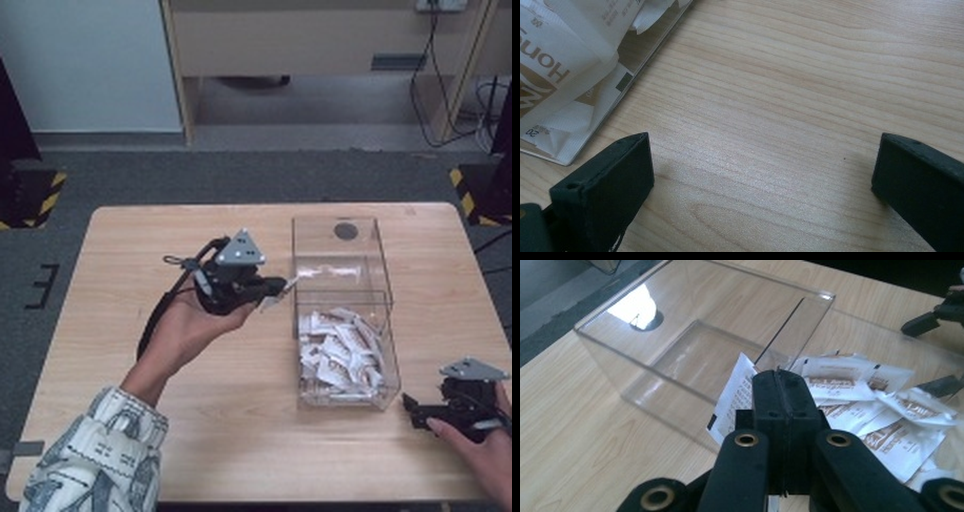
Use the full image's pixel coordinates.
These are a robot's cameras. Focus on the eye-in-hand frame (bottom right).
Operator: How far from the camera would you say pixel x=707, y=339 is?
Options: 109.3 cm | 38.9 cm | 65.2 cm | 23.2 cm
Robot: 38.9 cm
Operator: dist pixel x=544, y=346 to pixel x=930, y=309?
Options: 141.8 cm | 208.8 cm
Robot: 141.8 cm
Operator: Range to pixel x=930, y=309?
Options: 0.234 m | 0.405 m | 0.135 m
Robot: 0.405 m
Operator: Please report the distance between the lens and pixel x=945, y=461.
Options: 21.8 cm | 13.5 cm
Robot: 21.8 cm
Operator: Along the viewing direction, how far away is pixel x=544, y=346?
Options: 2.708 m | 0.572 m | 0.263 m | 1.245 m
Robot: 1.245 m
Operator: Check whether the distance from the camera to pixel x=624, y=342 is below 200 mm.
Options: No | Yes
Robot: No
